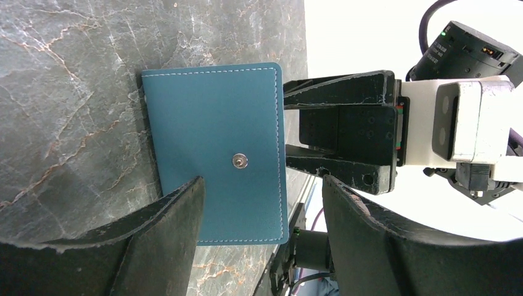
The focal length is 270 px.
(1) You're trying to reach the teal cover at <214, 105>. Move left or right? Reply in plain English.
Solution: From what I can see, left.
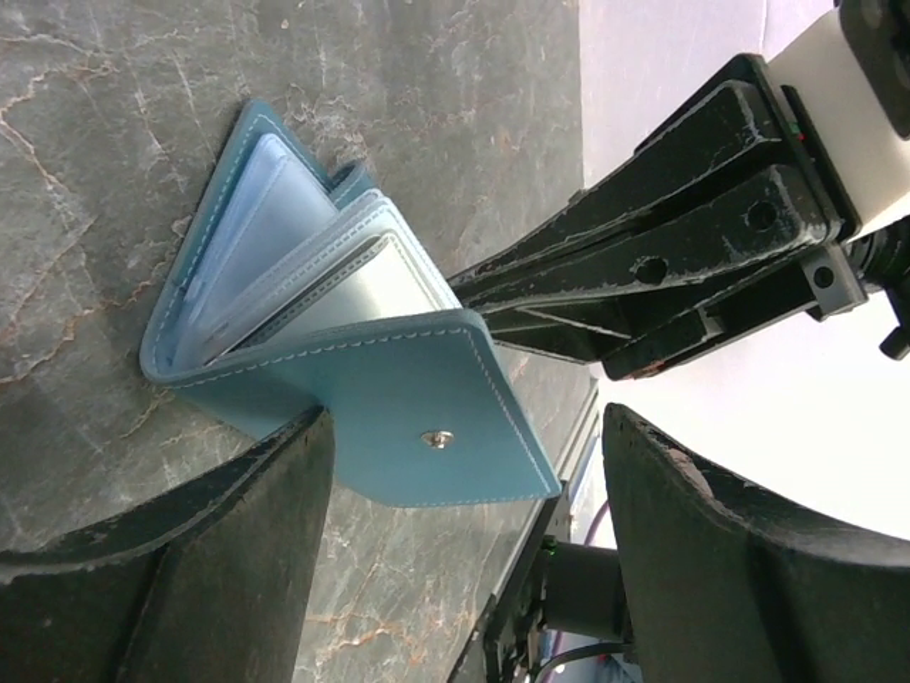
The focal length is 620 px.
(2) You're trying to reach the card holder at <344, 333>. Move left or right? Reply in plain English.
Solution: From what I can see, left.
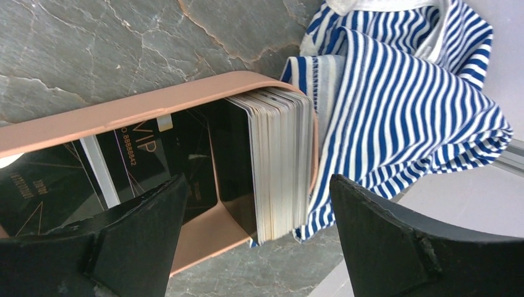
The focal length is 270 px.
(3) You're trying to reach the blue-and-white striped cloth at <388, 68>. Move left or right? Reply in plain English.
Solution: From what I can see, right.
